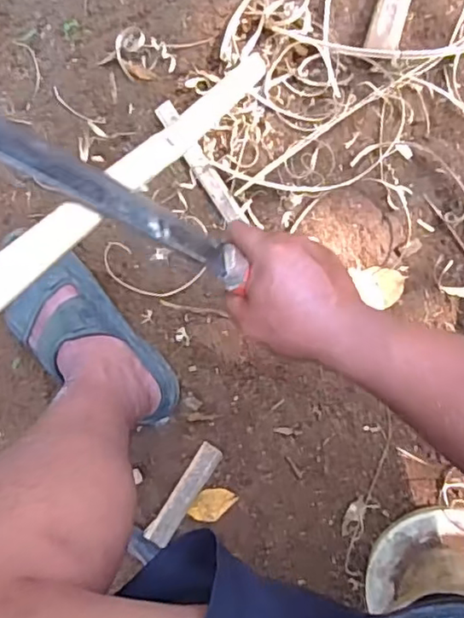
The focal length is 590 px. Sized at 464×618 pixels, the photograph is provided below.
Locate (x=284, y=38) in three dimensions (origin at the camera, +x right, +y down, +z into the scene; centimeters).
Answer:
(6.3, -31.9, 66.7)

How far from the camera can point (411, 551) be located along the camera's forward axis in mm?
691

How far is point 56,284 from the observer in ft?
2.318

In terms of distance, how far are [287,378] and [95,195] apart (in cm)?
41.3

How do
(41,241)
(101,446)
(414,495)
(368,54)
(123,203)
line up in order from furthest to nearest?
(414,495) > (368,54) > (101,446) > (123,203) > (41,241)

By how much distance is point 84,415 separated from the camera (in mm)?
574

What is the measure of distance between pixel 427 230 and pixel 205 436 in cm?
37.4

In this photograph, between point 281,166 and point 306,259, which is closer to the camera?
point 306,259

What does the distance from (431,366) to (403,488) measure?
0.392 metres

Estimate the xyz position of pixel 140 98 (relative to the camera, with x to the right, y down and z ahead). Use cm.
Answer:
(-11.3, -26.4, 72.1)

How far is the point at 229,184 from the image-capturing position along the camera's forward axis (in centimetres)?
70.2

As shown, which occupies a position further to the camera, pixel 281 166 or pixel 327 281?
pixel 281 166

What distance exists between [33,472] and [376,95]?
52.8 cm

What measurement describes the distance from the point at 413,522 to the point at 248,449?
210 mm

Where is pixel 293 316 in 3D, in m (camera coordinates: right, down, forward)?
(0.045, 0.005, 0.421)

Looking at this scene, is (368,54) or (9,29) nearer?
(368,54)

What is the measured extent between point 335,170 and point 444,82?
16.0 centimetres

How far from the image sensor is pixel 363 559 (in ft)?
2.364

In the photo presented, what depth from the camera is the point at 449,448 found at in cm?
36.3

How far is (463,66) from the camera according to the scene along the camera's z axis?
0.647 metres

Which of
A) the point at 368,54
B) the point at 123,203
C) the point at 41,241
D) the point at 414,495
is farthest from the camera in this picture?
the point at 414,495

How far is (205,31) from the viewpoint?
2.303 ft

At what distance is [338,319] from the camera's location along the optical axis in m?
0.409
